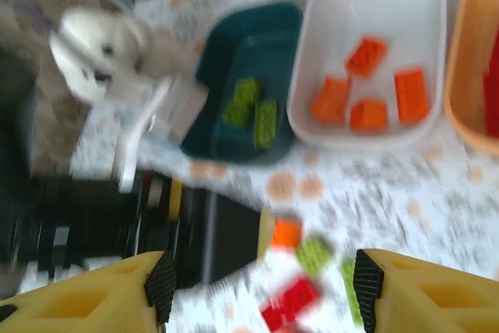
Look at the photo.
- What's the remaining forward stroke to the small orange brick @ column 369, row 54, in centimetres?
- 35.4 centimetres
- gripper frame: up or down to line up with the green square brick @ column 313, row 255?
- down
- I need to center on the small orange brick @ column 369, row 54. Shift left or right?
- right
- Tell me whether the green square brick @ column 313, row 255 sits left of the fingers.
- no
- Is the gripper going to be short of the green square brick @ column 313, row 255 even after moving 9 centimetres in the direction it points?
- yes
